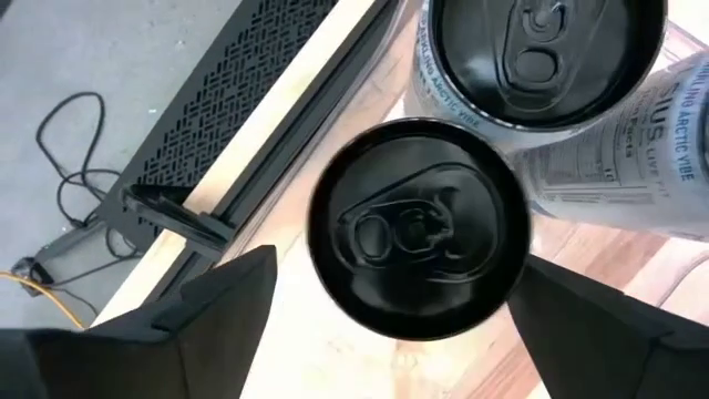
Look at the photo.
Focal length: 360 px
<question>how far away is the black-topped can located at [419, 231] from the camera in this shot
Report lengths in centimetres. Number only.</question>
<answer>8.7</answer>
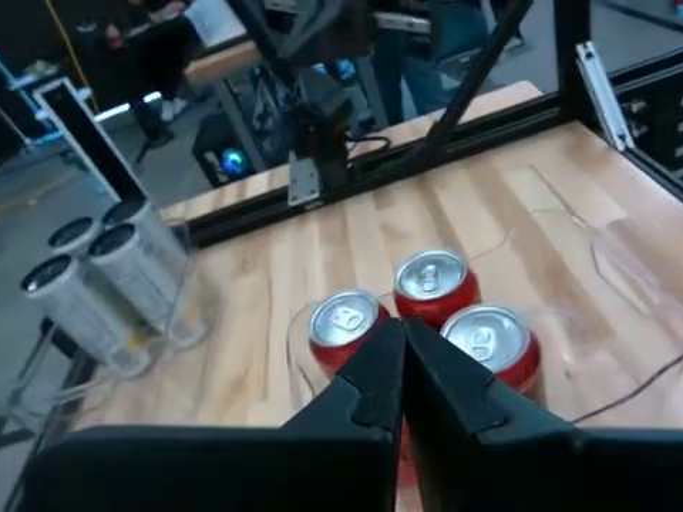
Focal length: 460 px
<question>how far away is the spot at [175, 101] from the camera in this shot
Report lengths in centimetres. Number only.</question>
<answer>397.0</answer>
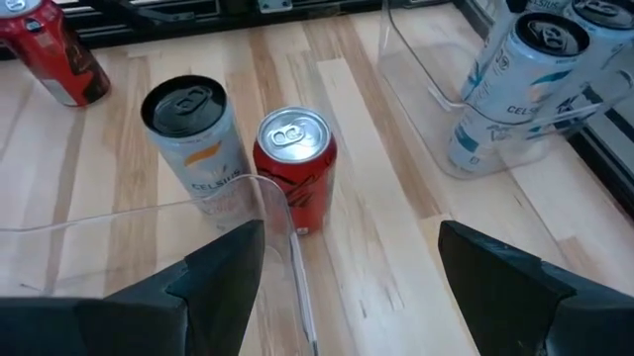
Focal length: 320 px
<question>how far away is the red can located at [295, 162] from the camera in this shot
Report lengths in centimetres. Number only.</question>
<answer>22.6</answer>
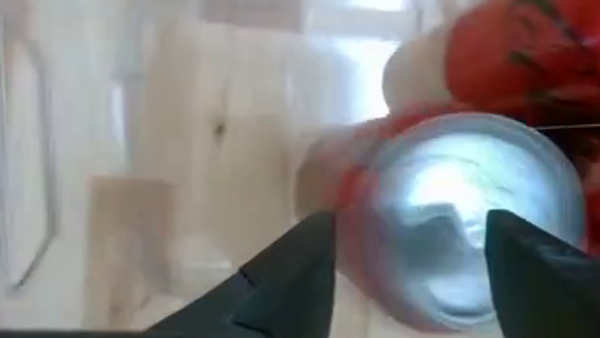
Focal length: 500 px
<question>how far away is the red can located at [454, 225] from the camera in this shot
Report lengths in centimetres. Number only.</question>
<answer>12.1</answer>
